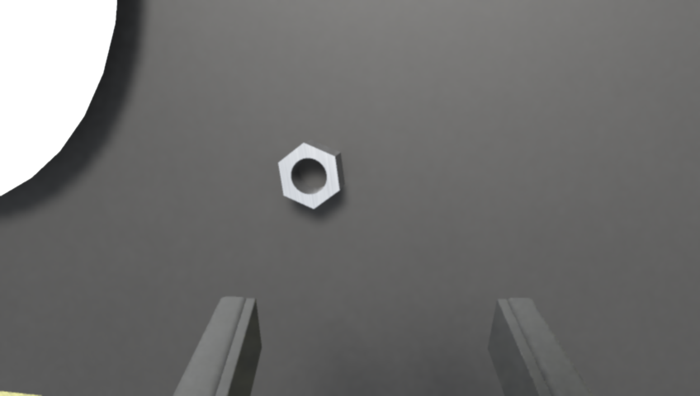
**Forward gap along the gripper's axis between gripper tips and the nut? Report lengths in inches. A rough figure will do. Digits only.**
4

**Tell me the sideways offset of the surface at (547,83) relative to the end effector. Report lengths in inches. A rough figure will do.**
right 3

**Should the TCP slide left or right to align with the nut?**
left

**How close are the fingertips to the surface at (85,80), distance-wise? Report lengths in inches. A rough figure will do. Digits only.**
7

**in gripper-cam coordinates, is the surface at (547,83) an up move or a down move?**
up

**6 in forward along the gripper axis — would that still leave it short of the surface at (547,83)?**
No

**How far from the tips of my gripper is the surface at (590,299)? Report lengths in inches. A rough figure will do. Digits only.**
5

